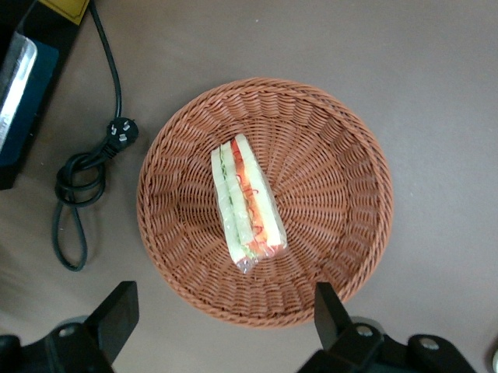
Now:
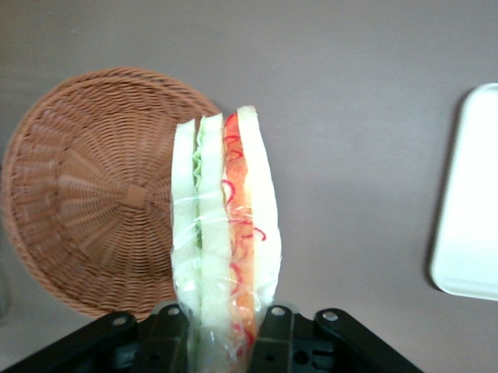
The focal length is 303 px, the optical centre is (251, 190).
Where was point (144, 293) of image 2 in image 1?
[236, 293]
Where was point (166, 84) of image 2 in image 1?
[349, 119]
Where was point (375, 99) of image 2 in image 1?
out of view
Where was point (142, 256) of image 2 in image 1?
hidden
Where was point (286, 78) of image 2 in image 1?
[441, 143]
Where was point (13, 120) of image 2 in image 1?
[164, 86]
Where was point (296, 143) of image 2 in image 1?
[424, 205]
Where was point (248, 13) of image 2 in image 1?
[433, 68]
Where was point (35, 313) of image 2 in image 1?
[117, 271]
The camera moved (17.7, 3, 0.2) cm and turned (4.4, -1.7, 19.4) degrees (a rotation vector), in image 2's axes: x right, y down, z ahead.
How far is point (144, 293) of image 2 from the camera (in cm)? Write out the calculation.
In image 1: (236, 293)
Lens distortion: small
Without the rotation = (236, 293) rotated by (-4.4, 1.7, -19.4) degrees = (285, 317)
Shift in x = 285 - 144 = 141 px
Pixels from centre = 285 - 251 = 34 px
Depth = (focal length * move right - pixels from centre * move ahead) / shift = (303 * 17.7 - 34 * 0.2) / 141 = (5363.1 - 6.8) / 141 = 5356.3 / 141 = 38.0 cm
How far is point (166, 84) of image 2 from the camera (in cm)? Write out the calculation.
In image 1: (349, 119)
Lens distortion: small
Without the rotation = (349, 119) rotated by (-4.4, 1.7, -19.4) degrees = (332, 113)
Shift in x = 332 - 166 = 166 px
Pixels from centre = 332 - 251 = 81 px
Depth = (focal length * move right - pixels from centre * move ahead) / shift = (303 * 17.7 - 81 * 0.2) / 166 = (5363.1 - 16.2) / 166 = 5346.9 / 166 = 32.2 cm
